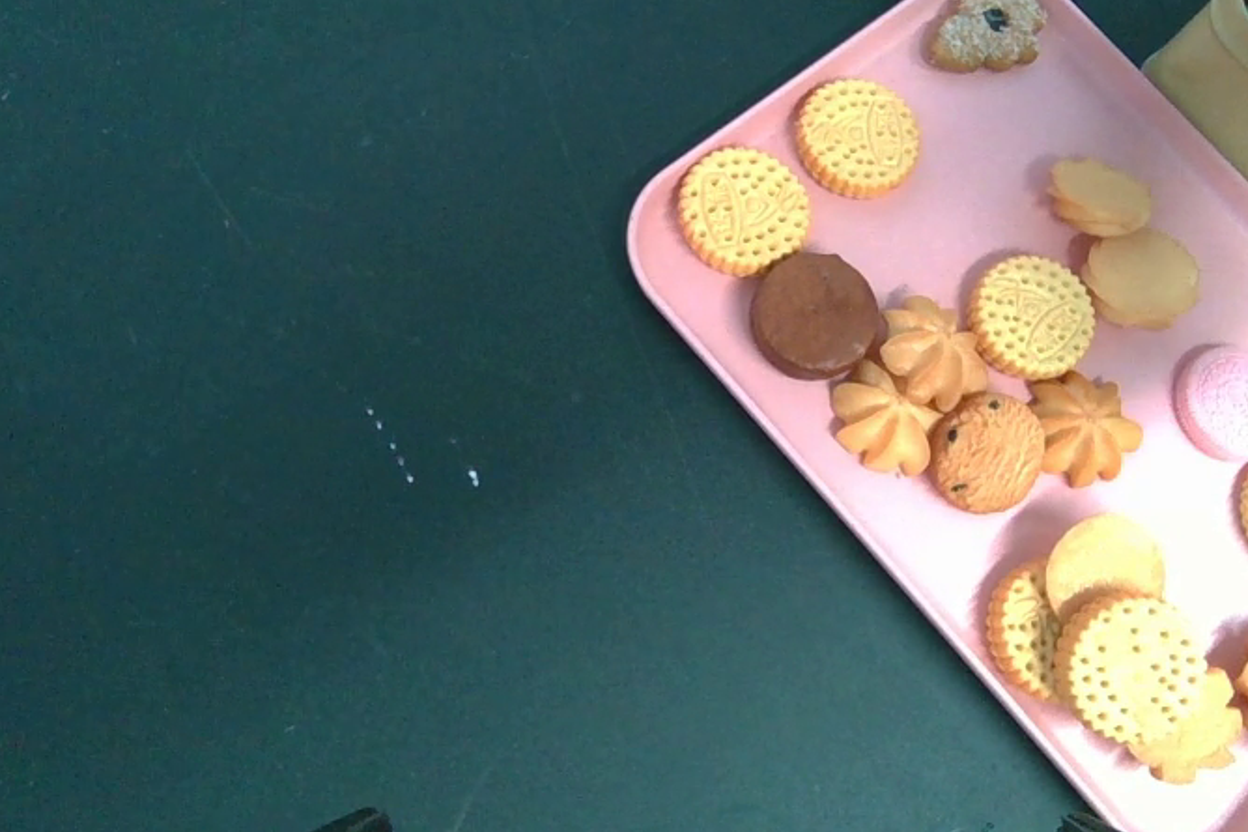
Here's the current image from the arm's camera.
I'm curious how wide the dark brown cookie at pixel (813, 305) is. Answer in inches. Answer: 1.7
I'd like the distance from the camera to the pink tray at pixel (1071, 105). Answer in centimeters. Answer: 33.3
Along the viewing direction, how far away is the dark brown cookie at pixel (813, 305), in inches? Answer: 11.0
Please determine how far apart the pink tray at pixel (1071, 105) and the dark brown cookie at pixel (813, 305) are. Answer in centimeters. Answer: 15.3
